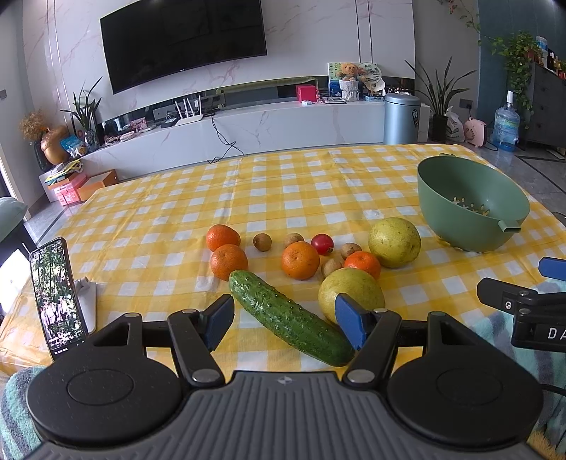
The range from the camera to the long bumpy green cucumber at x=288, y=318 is 23.9 cm.
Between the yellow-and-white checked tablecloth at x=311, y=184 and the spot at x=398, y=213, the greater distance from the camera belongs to the yellow-and-white checked tablecloth at x=311, y=184.
